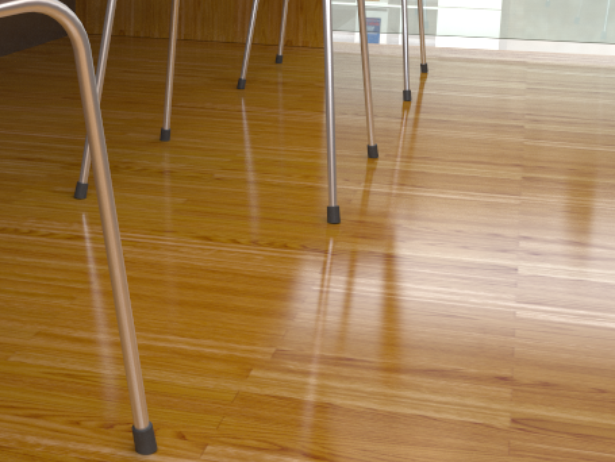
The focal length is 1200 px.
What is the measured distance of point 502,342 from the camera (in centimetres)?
123

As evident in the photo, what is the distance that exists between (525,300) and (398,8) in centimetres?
211

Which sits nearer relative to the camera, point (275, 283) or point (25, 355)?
point (25, 355)

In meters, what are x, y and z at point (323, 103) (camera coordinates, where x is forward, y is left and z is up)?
(2.46, -0.03, 0.26)

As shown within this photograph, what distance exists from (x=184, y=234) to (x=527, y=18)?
2032mm

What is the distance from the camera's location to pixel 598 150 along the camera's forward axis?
213 centimetres

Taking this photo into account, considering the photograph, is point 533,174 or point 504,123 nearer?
point 533,174

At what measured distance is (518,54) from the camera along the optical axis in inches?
129

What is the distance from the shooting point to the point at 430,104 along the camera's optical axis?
8.18ft

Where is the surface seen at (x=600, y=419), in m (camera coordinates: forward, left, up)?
(1.07, -0.25, -0.16)

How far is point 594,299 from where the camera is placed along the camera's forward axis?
1.37 meters

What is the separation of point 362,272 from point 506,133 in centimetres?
91

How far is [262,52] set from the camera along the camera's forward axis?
10.3 feet

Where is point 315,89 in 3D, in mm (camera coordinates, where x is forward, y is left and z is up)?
(2617, -18, 309)

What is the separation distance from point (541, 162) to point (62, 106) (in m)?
0.93

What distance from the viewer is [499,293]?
1.37m

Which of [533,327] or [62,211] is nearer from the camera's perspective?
[533,327]

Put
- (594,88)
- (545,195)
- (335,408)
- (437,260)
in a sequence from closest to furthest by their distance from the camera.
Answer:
(335,408)
(437,260)
(545,195)
(594,88)

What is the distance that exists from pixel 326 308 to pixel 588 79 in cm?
181

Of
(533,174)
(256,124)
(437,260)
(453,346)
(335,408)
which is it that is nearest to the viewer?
(335,408)

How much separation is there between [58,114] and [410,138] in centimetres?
66

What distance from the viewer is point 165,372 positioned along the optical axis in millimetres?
1109

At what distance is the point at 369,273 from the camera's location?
55.7 inches
